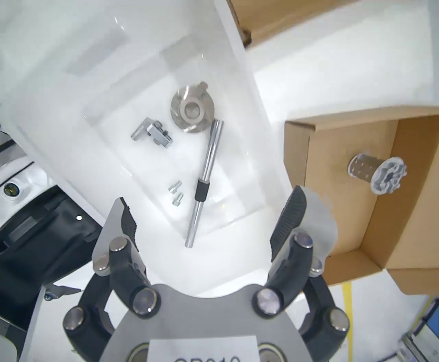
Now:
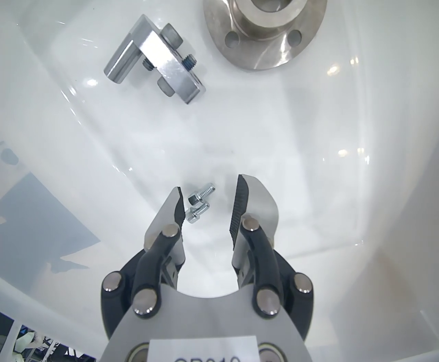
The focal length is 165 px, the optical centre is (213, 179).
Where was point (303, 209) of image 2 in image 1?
[231, 191]
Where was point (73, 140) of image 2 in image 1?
[109, 168]
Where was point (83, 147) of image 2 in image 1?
[114, 171]
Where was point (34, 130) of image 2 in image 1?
[86, 165]
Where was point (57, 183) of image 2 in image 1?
[94, 194]
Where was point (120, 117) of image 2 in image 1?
[135, 155]
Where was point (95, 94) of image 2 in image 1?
[123, 146]
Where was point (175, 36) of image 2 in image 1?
[159, 124]
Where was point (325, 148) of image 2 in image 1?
[231, 159]
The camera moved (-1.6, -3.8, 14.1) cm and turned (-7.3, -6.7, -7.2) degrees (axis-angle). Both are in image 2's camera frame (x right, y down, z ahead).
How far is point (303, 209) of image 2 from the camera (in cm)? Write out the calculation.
Same point in image 1: (231, 191)
Lens distortion: small
With the camera's turn undone = (231, 191) rotated by (7.3, 6.7, 7.2) degrees = (250, 173)
Shift in x = 250 - 303 = -53 px
Pixels from centre = 250 - 213 = 37 px
Depth = (focal length × move right - pixels from centre × move ahead) / shift = (165 × (-1.6) - 37 × 14.1) / (-53) = (-264 - 521.7) / (-53) = -785.7 / (-53) = 14.8 cm
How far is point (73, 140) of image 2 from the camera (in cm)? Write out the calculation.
Same point in image 1: (109, 168)
Lens distortion: small
With the camera's turn undone = (109, 168) rotated by (7.3, 6.7, 7.2) degrees = (136, 137)
Shift in x = 136 - 73 = 63 px
Pixels from centre = 136 - 213 = -77 px
Depth = (focal length × move right - pixels from centre × move ahead) / shift = (165 × (-1.6) - (-77) × 14.1) / 63 = (-264 - (-1085.7)) / 63 = 821.7 / 63 = 13.0 cm
